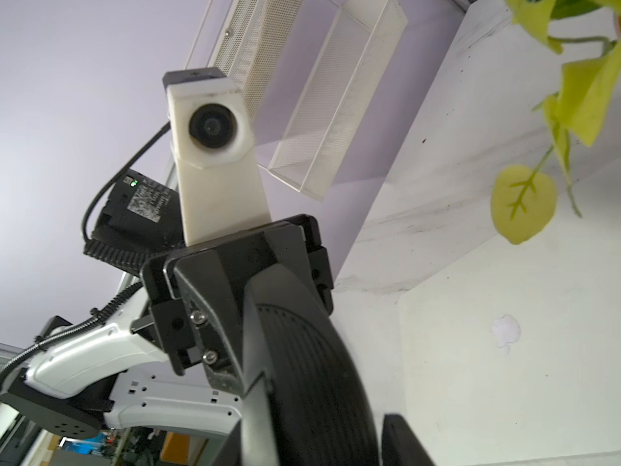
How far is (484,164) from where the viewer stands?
0.466m

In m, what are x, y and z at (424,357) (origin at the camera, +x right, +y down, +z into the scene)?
(0.149, 0.151, 0.422)

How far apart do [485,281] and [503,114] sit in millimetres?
240

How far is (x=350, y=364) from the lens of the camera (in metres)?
0.079

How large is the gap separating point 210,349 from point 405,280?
1.363 ft

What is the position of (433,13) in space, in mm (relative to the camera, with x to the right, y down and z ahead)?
(254, -418, 689)

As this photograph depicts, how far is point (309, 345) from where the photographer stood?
0.260ft

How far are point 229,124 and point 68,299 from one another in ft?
2.303

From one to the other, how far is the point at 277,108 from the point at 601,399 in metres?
0.609

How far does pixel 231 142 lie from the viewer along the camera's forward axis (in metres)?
0.160

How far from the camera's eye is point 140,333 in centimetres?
29.5

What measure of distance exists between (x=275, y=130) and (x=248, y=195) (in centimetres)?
50.8

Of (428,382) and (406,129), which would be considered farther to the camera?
(406,129)

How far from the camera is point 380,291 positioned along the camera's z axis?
57.2 centimetres

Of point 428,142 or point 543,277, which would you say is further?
point 428,142

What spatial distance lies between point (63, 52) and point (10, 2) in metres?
0.086

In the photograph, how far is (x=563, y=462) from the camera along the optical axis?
26.0cm

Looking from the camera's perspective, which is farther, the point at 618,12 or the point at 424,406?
the point at 424,406

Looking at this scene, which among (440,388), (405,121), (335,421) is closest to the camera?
(335,421)

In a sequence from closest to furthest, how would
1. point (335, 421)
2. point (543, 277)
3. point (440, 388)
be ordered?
point (335, 421) < point (543, 277) < point (440, 388)

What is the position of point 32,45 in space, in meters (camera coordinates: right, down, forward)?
(-0.450, -0.281, 0.552)

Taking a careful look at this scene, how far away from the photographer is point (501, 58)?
0.523m

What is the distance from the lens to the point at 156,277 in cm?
17.8
